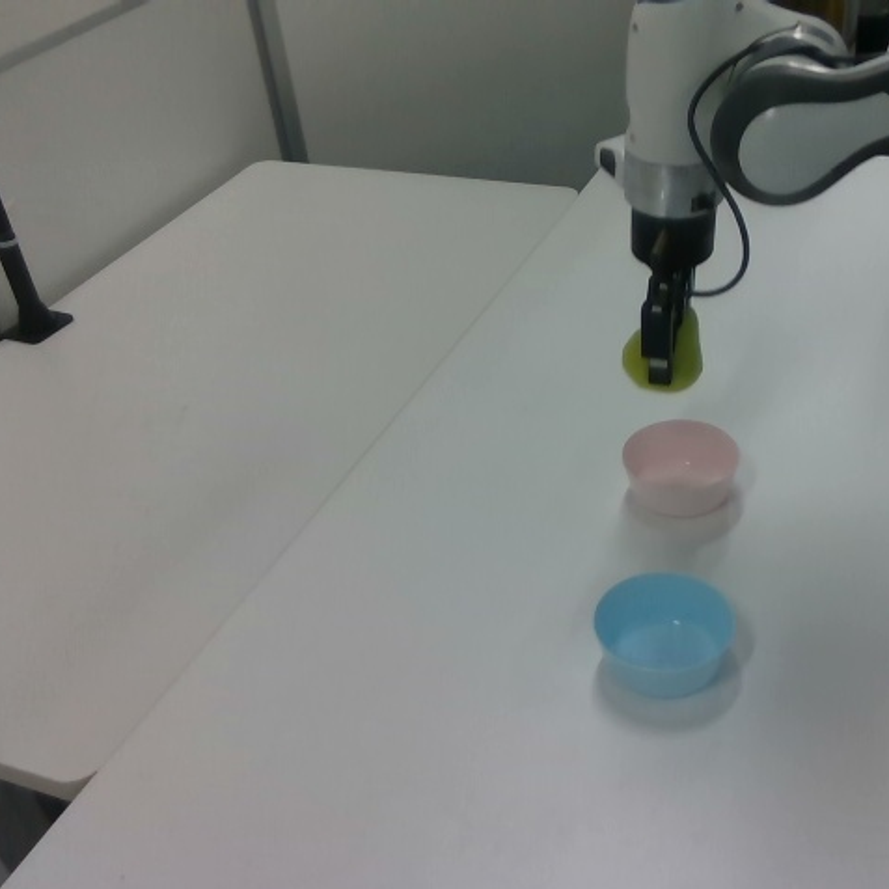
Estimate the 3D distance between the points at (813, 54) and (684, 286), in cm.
24.4
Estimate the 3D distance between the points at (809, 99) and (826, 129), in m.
0.02
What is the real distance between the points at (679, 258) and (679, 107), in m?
0.14
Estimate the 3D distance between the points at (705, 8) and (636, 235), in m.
0.21
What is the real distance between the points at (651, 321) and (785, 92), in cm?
25.3
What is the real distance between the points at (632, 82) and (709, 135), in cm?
7.4
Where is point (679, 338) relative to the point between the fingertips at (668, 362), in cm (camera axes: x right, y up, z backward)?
1.3, 2.5, -1.7
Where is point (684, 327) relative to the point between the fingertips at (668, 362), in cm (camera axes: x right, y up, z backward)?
1.7, 3.5, -0.7
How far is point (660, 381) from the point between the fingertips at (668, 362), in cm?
4.5
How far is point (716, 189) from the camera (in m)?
0.94
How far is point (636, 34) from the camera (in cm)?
87.2
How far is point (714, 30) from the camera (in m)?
0.85
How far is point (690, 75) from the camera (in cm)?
86.9
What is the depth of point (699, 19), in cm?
84.7
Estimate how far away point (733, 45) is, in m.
0.87
